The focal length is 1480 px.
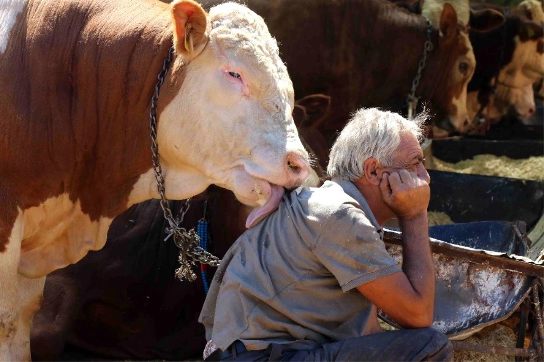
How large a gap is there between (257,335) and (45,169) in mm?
1549

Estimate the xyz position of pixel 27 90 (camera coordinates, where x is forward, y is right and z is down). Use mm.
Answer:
(6301, -1040, -384)

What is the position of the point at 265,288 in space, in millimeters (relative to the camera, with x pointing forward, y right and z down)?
(5398, -24, 391)

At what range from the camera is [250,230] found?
5883mm

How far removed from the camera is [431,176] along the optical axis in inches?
472

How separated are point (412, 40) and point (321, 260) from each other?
34.6ft

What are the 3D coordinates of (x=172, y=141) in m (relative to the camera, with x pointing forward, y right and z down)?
(6.40, -0.43, -0.17)

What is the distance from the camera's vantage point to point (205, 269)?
821 centimetres

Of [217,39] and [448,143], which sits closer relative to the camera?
[217,39]

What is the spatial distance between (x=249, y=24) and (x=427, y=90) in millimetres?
9712

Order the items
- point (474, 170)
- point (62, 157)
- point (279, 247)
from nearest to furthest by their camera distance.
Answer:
point (279, 247)
point (62, 157)
point (474, 170)

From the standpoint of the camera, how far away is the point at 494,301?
670 centimetres

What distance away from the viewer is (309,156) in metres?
8.81

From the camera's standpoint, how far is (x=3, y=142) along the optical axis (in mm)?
6234

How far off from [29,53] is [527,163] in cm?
883

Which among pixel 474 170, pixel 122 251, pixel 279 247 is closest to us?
pixel 279 247

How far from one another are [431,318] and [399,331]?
6.0 inches

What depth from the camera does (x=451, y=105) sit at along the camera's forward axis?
16312 millimetres

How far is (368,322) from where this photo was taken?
555 centimetres

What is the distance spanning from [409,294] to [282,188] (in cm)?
102

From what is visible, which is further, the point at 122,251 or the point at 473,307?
the point at 122,251

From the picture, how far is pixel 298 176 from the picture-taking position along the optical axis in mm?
6074

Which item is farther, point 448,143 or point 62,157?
point 448,143
